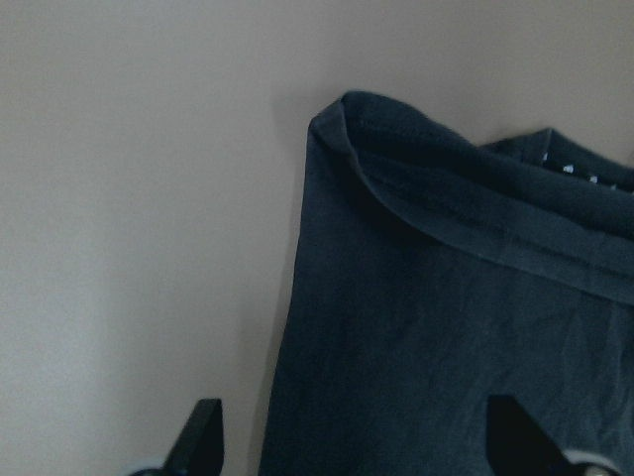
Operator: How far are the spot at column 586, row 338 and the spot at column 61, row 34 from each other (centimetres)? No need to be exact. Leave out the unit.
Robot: 40
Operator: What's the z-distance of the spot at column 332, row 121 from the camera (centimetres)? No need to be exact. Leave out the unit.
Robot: 29
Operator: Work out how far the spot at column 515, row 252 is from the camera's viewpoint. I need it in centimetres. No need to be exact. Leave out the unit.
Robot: 32
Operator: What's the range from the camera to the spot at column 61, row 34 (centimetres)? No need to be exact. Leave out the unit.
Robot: 27
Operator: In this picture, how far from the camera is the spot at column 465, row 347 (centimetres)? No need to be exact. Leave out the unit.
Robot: 30
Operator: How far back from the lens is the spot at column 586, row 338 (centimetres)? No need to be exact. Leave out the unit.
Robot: 33
